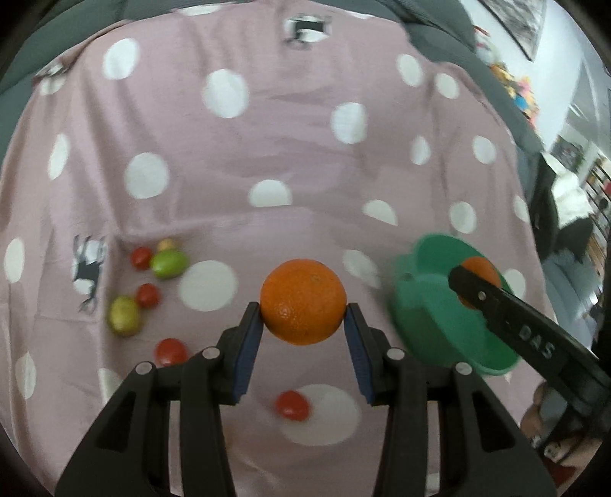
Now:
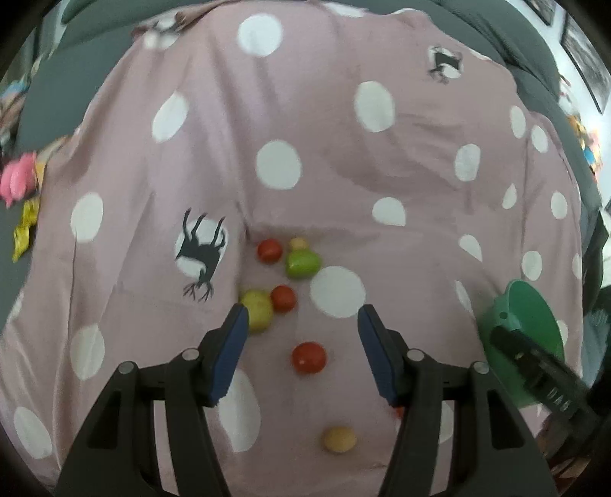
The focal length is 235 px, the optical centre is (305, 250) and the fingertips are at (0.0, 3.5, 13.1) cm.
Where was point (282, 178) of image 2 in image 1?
[150, 186]
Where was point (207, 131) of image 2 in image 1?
[84, 161]
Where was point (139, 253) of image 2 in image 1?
[48, 282]
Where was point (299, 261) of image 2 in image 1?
[164, 261]
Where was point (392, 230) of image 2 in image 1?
[273, 211]
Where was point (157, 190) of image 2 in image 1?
[56, 224]
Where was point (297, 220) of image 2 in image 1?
[167, 223]
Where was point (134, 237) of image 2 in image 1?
[43, 269]
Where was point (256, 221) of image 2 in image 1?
[128, 232]
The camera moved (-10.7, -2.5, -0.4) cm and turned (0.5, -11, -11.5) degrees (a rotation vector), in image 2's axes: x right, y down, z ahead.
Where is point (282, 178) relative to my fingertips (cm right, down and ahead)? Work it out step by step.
Same point in image 1: (150, 186)
Lens distortion: too large to triangulate
Estimated depth ≈ 30.0 cm
Right of the camera ≈ -3.1 cm
Down from the camera ≈ -9.6 cm
From the fingertips = (right, down, depth) - fingertips = (-3.1, -9.6, 30.0) - (0.0, 3.5, 13.1) = (-3.1, -13.1, 16.9) cm
Between the fingers? no
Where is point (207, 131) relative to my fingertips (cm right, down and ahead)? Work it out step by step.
Same point in image 1: (84, 161)
Lens distortion: too large to triangulate
Estimated depth ≈ 24.8 cm
Right of the camera ≈ -12.3 cm
Down from the camera ≈ -14.9 cm
From the fingertips = (right, down, depth) - fingertips = (-12.3, -14.9, 24.8) - (0.0, 3.5, 13.1) = (-12.3, -18.4, 11.7) cm
Between the fingers? no
